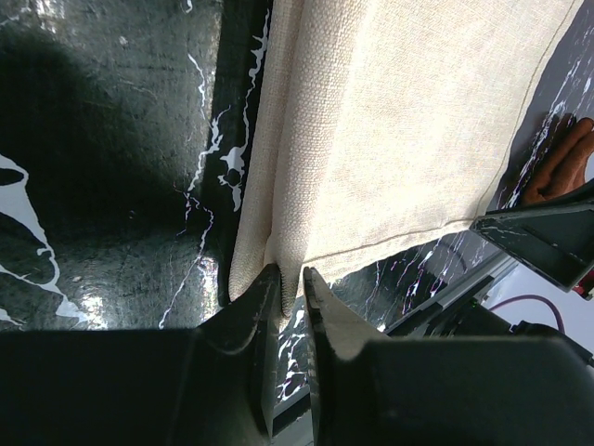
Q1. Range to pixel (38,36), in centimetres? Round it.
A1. 8

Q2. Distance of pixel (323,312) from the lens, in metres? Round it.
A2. 0.09

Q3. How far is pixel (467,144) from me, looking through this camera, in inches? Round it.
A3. 10

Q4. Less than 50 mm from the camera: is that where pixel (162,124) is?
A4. no

